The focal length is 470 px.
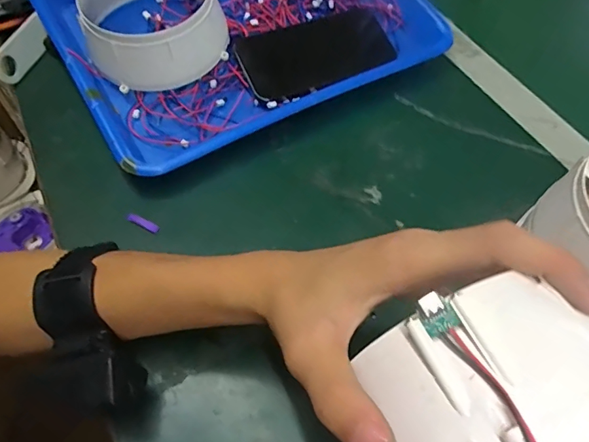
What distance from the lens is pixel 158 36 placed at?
38.8 centimetres

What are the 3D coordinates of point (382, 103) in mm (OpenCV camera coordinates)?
(80, -105, 435)

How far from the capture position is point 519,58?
104.5 cm

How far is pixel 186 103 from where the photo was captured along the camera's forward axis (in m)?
0.427

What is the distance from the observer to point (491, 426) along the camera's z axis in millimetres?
143

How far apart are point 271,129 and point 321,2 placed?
0.164 m

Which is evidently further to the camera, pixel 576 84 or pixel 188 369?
pixel 576 84

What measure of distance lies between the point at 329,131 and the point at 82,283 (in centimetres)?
24.1

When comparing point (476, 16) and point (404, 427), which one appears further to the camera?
point (476, 16)

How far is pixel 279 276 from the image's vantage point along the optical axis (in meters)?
0.239

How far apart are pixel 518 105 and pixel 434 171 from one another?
0.115 metres

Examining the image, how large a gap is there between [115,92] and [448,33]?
0.310 m

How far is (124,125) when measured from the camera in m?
0.404

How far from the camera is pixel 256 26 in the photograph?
465mm

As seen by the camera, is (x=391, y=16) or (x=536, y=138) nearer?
(x=536, y=138)

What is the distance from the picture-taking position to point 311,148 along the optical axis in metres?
0.410

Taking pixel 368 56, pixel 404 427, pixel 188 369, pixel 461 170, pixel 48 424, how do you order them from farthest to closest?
pixel 48 424 → pixel 368 56 → pixel 461 170 → pixel 188 369 → pixel 404 427

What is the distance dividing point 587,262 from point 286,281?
16.5 centimetres

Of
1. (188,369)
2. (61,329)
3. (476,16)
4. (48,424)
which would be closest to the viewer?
(61,329)

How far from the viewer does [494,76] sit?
0.462 metres

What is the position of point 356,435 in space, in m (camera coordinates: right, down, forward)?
(0.022, 0.076, 0.161)

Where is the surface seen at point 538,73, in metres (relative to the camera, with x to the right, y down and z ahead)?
(0.527, -0.315, 1.045)

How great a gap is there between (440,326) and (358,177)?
249mm
